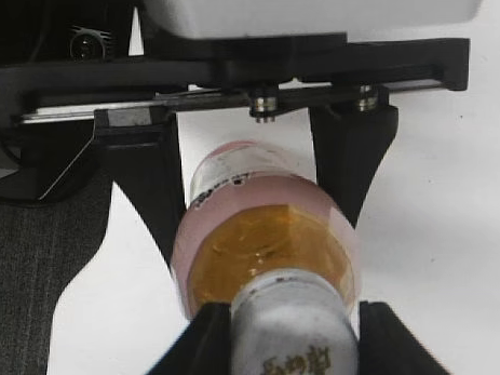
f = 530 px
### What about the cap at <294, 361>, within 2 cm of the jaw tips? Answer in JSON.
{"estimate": true}

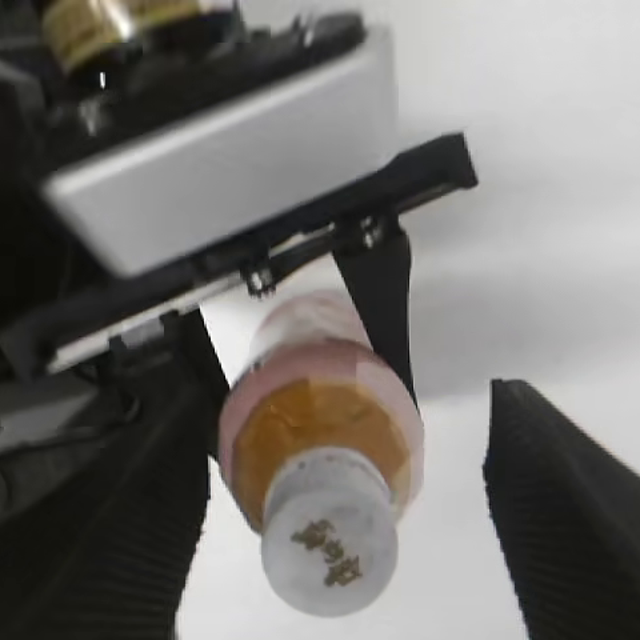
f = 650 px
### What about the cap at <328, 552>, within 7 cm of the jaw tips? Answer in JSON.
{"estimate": true}

